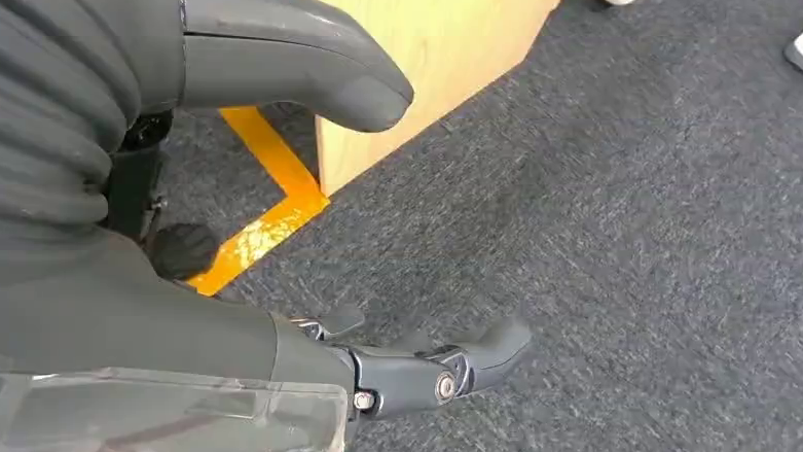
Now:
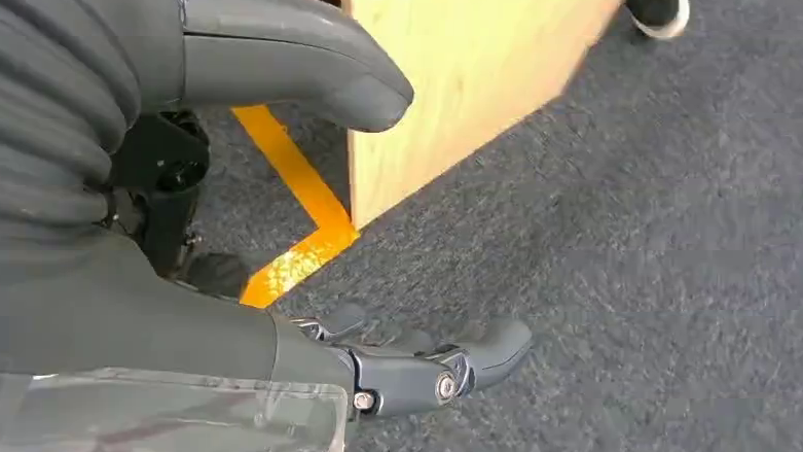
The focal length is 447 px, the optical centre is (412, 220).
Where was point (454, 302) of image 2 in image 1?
[426, 264]
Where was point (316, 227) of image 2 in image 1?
[284, 194]
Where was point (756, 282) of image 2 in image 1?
[707, 235]
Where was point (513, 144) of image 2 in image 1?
[479, 110]
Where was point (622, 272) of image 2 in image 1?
[585, 230]
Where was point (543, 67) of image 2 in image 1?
[505, 30]
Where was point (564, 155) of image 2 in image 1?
[529, 120]
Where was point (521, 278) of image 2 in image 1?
[490, 239]
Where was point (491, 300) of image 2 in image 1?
[462, 261]
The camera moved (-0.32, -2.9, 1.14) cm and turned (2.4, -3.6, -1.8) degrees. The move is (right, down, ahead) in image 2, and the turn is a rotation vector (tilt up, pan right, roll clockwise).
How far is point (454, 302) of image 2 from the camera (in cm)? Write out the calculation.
Same point in image 1: (426, 264)
Lens distortion: small
Without the rotation = (426, 264) rotated by (-2.4, 3.6, 1.8) degrees = (453, 284)
Parallax in y = 284 - 302 = -18 px
Pixels from centre = 284 - 220 = 64 px
Depth = (focal length · move down - pixels from centre · move ahead) / parallax = (447 · (-2.9) - 64 · 1.14) / (-18) = (-1296.3 - 72.96) / (-18) = -1369.26 / (-18) = 76.1 cm
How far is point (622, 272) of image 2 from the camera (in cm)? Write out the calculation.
Same point in image 1: (585, 230)
Lens distortion: small
Without the rotation = (585, 230) rotated by (-2.4, 3.6, 1.8) degrees = (618, 255)
Parallax in y = 255 - 272 = -17 px
Pixels from centre = 255 - 220 = 35 px
Depth = (focal length · move down - pixels from centre · move ahead) / parallax = (447 · (-2.9) - 35 · 1.14) / (-17) = (-1296.3 - 39.9) / (-17) = -1336.2 / (-17) = 78.6 cm
